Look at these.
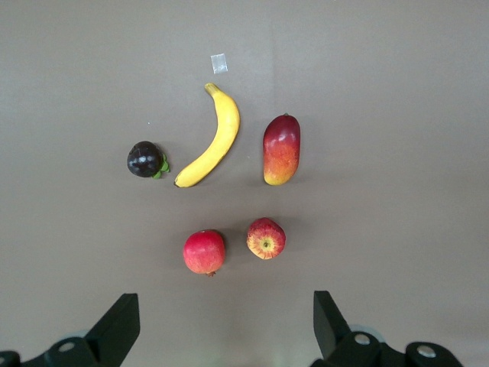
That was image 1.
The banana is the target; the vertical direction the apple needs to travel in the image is up.
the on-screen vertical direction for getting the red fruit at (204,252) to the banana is up
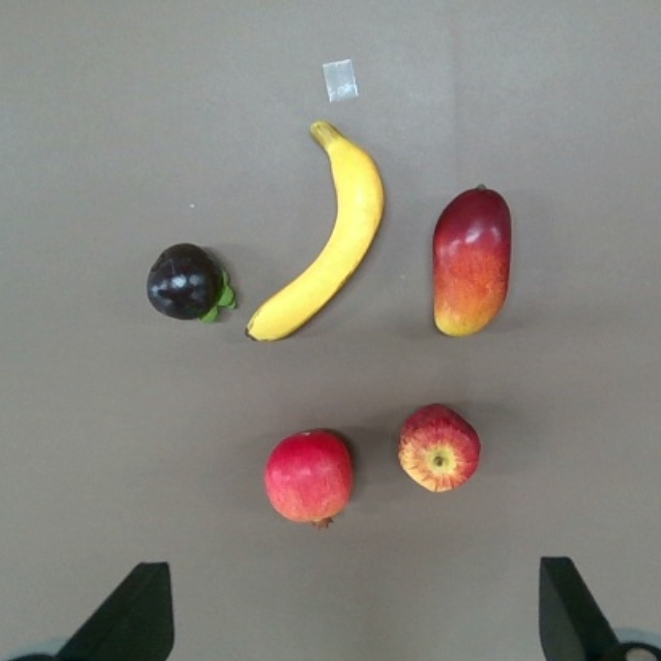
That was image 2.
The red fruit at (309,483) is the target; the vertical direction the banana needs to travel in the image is down.
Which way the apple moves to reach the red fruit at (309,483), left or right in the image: left.
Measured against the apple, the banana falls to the left in the image.
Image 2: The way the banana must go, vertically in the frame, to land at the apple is down.
